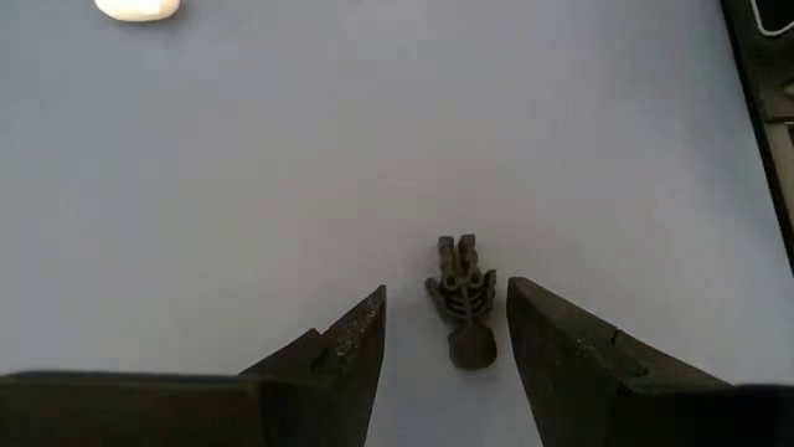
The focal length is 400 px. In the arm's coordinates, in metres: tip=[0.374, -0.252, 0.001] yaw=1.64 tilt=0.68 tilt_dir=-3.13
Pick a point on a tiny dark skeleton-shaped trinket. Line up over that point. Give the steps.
Tiny dark skeleton-shaped trinket: pixel (462, 293)
Spot straight below the gripper: (437, 298)
Error right in the image ≈ 0.006 m
Error up in the image ≈ 0.001 m
Image right, in the arm's axes = (cos(yaw), sin(yaw)) = (cos(1.64), sin(1.64)) = (-0.069, 0.998)
Image up, in the arm's axes = (-sin(yaw), cos(yaw)) = (-0.998, -0.069)
Move = error right * image right + error up * image up = 0.006 * (-0.069, 0.998) + 0.001 * (-0.998, -0.069) = (-0.001, 0.006) m
Goal = tip + move = (0.374, -0.252) + (-0.001, 0.006) = (0.373, -0.246) m
Length of the move = sqrt((-0.001)^2 + 0.006^2) = 0.006 m
Already lined up (within 0.02 m)? 0.006 < 0.02, so yes
